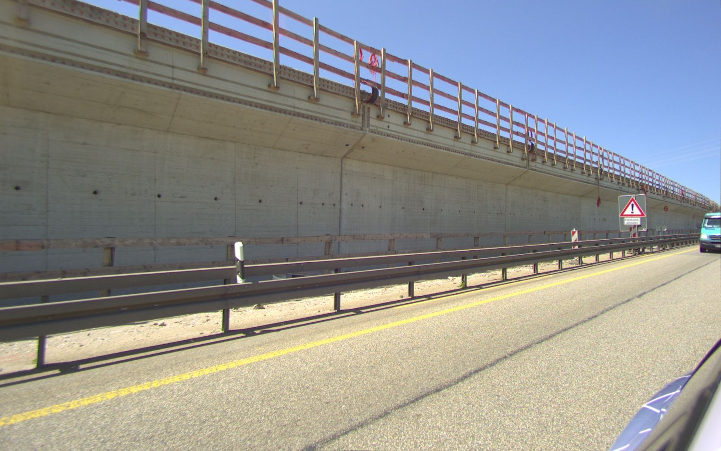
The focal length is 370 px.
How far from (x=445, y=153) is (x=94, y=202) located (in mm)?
10275

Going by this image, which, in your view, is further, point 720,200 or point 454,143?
point 720,200

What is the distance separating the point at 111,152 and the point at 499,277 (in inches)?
392

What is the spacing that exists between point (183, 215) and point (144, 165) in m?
1.25

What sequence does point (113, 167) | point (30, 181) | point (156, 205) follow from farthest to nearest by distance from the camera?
point (156, 205)
point (113, 167)
point (30, 181)

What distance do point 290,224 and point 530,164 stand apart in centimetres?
1233

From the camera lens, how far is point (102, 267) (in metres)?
6.08

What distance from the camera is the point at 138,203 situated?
7.70m

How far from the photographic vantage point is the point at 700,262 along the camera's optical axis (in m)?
14.9

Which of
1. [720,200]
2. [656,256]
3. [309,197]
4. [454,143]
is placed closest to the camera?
[309,197]

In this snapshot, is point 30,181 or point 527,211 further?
point 527,211

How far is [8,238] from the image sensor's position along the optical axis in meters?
6.40

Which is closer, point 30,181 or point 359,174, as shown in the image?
point 30,181

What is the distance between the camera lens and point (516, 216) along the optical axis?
18205 mm

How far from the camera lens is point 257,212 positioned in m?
9.40

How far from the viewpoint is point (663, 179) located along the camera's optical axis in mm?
34469

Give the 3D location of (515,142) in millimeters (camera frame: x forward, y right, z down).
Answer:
(16218, 6969, -3284)

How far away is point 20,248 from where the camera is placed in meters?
5.42

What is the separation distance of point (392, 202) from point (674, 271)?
9276mm

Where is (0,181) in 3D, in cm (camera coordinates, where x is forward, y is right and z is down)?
(635, -605, -66)

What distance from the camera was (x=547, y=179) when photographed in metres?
19.1

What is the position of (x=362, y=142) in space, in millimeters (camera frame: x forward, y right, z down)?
(10822, 185, -2200)

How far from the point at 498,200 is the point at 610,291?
9204 mm
